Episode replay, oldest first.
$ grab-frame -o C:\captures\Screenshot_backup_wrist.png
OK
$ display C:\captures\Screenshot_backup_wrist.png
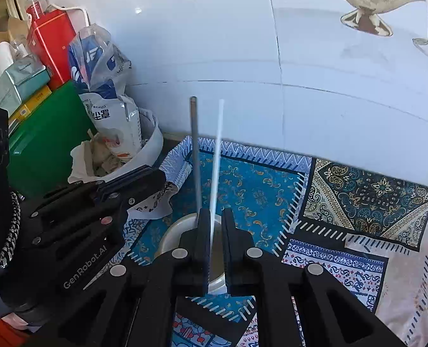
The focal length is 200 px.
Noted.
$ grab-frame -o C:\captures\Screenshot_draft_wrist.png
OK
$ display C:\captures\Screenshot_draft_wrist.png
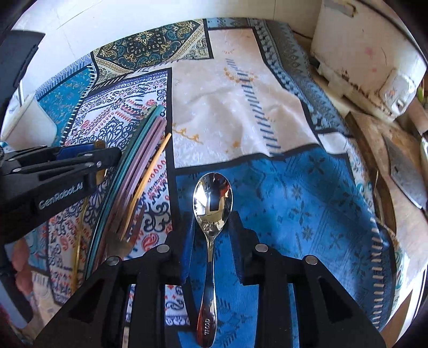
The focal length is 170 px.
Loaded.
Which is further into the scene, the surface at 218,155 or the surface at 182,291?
the surface at 218,155
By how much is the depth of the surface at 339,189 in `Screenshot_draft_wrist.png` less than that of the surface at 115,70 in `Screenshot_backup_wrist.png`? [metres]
0.106 m
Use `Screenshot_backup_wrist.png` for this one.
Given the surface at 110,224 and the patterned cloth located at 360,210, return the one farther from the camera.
the patterned cloth located at 360,210
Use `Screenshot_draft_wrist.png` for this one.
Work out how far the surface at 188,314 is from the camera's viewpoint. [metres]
around 0.094 m
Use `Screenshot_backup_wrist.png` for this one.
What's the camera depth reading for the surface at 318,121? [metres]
around 0.224 m
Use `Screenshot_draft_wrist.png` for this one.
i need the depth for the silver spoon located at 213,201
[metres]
around 0.127 m
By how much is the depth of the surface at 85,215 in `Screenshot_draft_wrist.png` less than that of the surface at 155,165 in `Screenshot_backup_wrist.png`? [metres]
0.233 m
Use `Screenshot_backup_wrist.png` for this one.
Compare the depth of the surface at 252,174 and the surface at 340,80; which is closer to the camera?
the surface at 340,80
